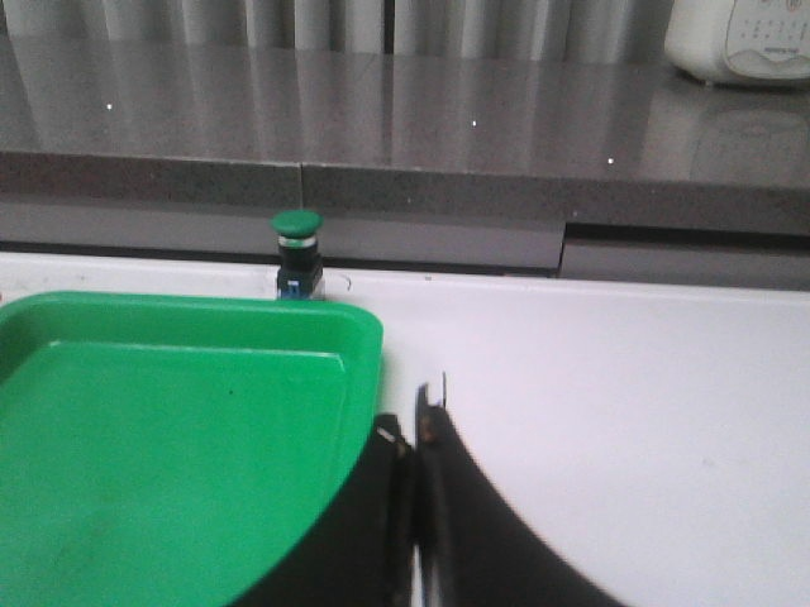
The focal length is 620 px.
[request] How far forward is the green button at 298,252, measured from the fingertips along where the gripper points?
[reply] Looks like 13.4 inches.
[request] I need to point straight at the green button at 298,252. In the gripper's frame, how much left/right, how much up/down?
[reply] You'd move 3.2 inches to the left and 2.5 inches down.
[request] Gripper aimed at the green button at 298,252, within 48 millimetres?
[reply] no
